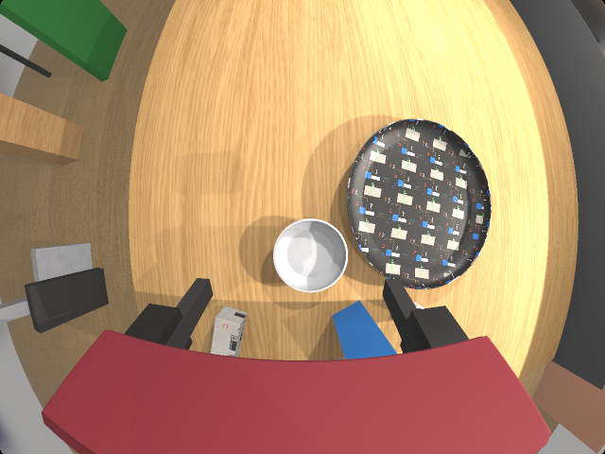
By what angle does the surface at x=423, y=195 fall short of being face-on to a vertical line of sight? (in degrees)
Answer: 0 degrees
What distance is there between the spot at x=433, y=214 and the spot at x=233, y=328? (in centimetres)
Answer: 33 cm
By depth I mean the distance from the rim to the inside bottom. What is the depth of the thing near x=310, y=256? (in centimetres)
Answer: 2 cm
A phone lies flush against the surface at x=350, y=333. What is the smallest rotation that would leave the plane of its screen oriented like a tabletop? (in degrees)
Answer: 90 degrees
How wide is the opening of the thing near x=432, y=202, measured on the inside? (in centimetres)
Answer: 24 cm
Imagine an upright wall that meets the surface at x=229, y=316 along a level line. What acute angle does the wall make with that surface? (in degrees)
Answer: 1 degree
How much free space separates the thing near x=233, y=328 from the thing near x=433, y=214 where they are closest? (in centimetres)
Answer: 18 cm
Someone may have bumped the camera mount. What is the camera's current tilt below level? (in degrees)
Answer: 89 degrees
